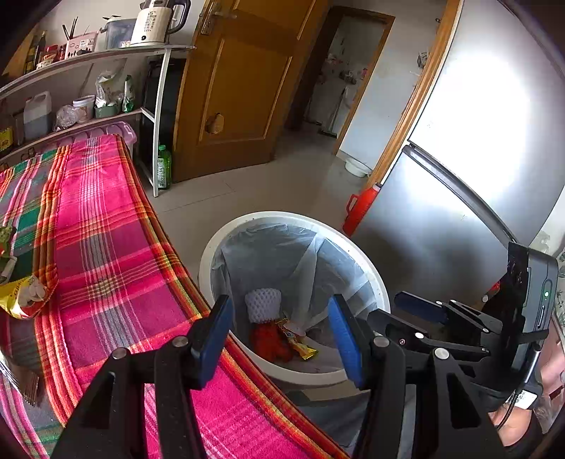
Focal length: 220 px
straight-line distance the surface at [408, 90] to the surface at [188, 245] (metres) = 2.3
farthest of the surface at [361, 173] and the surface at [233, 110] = surface at [361, 173]
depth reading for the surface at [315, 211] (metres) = 1.3
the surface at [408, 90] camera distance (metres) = 1.4
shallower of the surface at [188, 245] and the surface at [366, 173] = surface at [188, 245]
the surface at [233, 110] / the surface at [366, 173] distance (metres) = 1.5
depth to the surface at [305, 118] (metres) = 2.7
